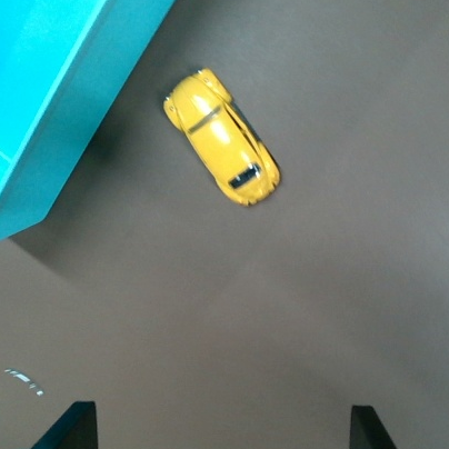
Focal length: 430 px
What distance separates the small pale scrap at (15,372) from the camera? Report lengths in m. about 0.423 metres
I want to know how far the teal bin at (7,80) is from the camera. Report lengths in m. about 0.350 metres
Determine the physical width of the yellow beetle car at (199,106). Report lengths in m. about 0.042 metres
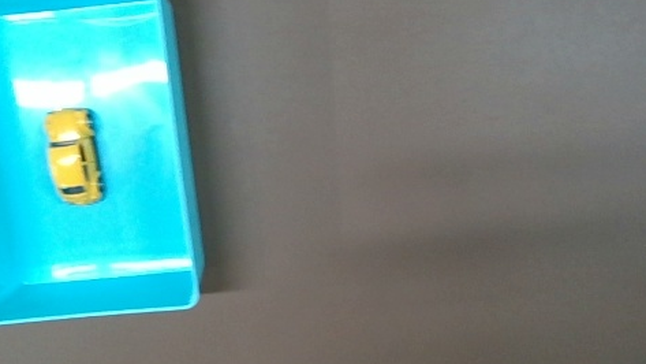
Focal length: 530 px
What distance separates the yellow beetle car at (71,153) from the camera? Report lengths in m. about 0.557 metres
